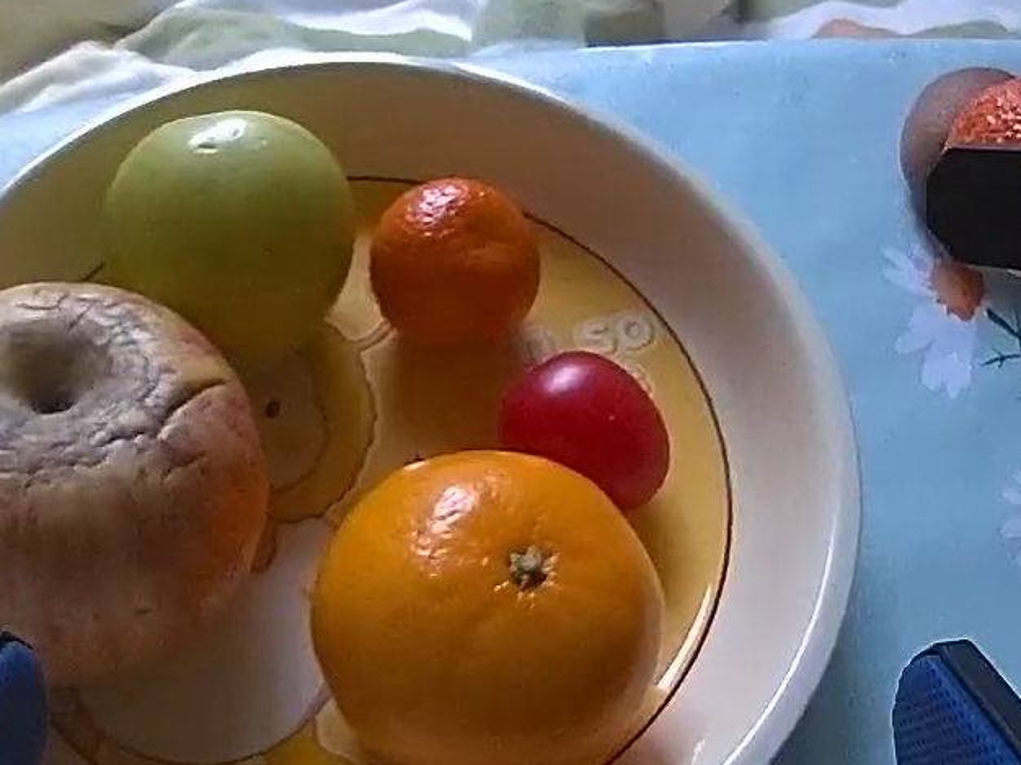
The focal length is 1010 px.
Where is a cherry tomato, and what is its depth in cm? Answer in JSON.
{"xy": [578, 411], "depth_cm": 19.5}
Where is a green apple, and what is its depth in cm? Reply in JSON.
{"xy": [234, 212], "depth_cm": 19.3}
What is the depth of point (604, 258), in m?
0.246
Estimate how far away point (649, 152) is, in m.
0.232
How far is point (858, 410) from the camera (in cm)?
23.9
